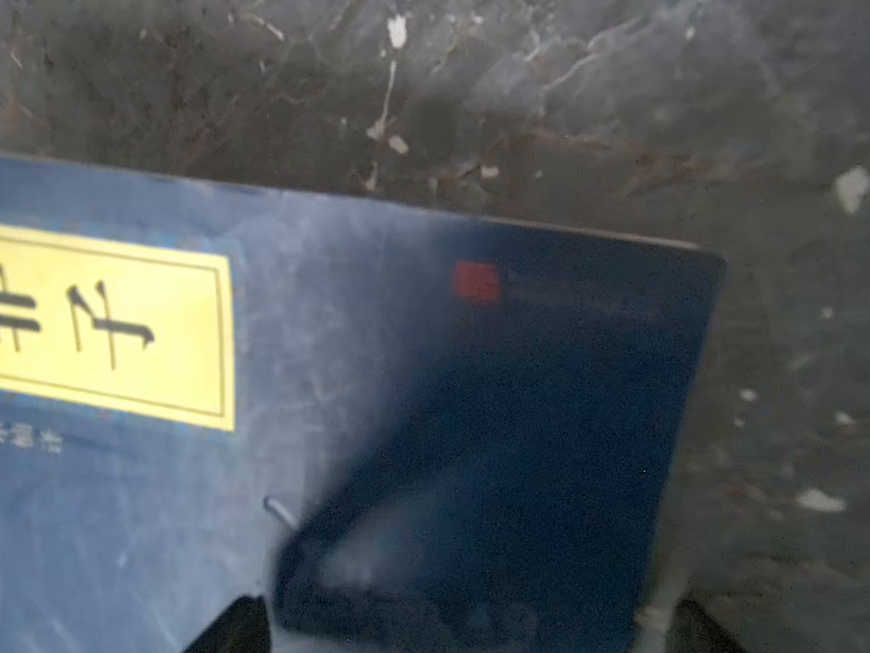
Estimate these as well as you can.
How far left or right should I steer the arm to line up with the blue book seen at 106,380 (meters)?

In the left-right direction, the blue book seen at 106,380 is displaced from the claw by 0.063 m to the left.

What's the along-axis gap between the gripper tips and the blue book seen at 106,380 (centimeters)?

To be level with the blue book seen at 106,380, the gripper must still advance 1.9 cm.

